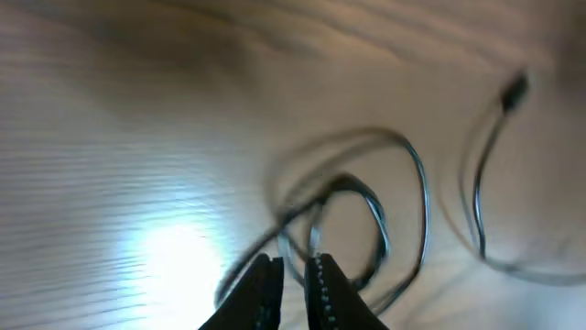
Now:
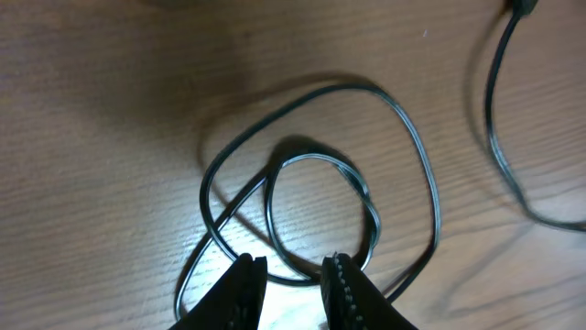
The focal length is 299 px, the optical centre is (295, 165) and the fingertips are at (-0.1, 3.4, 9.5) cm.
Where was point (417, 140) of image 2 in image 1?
[425, 185]
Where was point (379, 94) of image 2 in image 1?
[408, 149]
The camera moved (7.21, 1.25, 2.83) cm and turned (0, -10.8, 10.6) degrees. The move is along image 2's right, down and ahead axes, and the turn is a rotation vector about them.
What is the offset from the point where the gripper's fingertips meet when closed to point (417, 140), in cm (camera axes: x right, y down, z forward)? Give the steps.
Match in image 1: (425, 185)
Lens distortion: small
Corrected for the turn = (425, 185) rotated by (0, 10.8, -10.6) degrees = (500, 155)
Shift in x = 500 − 417 = 83 px
Pixels from centre = 500 − 295 = 205 px
Depth = (focal length × move right − pixels from centre × move ahead) ÷ shift = (299 × 7.21 − 205 × 2.83) ÷ 83 = (2155.79 − 580.15) ÷ 83 = 1575.64 ÷ 83 = 19.0 cm
Right of the camera = (x − centre x) × depth ÷ focal length = (417 − 295) × 19.0 ÷ 299 = 7.8 cm
Down from the camera = (y − centre y) × depth ÷ focal length = (140 − 165) × 19.0 ÷ 299 = -1.6 cm
From the fingertips = (right, down, depth) − fingertips = (7.8, -1.6, 19.0) − (-0.1, 3.4, 9.5) = (7.9, -5.0, 9.5) cm
If I closed now, would that point be between the fingertips? no
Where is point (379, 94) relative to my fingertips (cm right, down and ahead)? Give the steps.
Match in image 1: (408, 149)
Lens distortion: small
Corrected for the turn = (408, 149) rotated by (0, 10.8, -10.6) degrees = (472, 119)
Shift in x = 472 − 379 = 93 px
Pixels from centre = 472 − 295 = 177 px
Depth = (focal length × move right − pixels from centre × move ahead) ÷ shift = (299 × 7.21 − 177 × 2.83) ÷ 93 = (2155.79 − 500.91) ÷ 93 = 1654.88 ÷ 93 = 17.8 cm
Right of the camera = (x − centre x) × depth ÷ focal length = (379 − 295) × 17.8 ÷ 299 = 5.0 cm
Down from the camera = (y − centre y) × depth ÷ focal length = (94 − 165) × 17.8 ÷ 299 = -4.2 cm
From the fingertips = (right, down, depth) − fingertips = (5.0, -4.2, 17.8) − (-0.1, 3.4, 9.5) = (5.1, -7.6, 8.3) cm
If I closed now, would that point be between the fingertips? no
